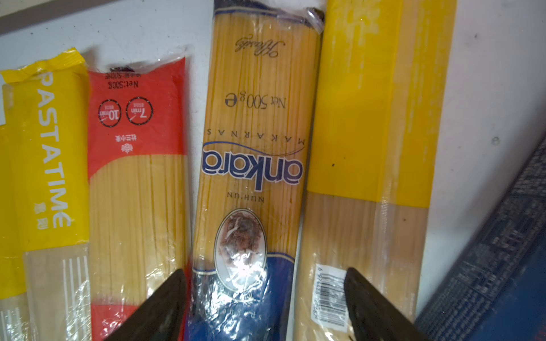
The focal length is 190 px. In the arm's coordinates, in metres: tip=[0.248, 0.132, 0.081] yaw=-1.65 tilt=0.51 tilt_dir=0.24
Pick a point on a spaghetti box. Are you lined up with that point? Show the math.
Spaghetti box: at (488, 302)
Where the gripper would land: (270, 242)
Gap right in the picture ≈ 0.133 m
Gap up in the picture ≈ -0.024 m
Picture right, in the arm's axes = (cos(yaw), sin(yaw)) = (cos(-1.65), sin(-1.65)) = (-0.079, -0.997)
Picture up, in the arm's axes = (-sin(yaw), cos(yaw)) = (0.997, -0.079)
Move = gap right × picture right + gap up × picture up = 0.133 × (-0.079, -0.997) + (-0.024) × (0.997, -0.079) = (-0.034, -0.131) m
Goal = tip + move = (0.248, 0.132) + (-0.034, -0.131) = (0.214, 0.001) m
Length of the move = √((-0.034)² + (-0.131)²) = 0.135 m
Lined up (within 0.02 m)? 0.135 ≥ 0.02, so no
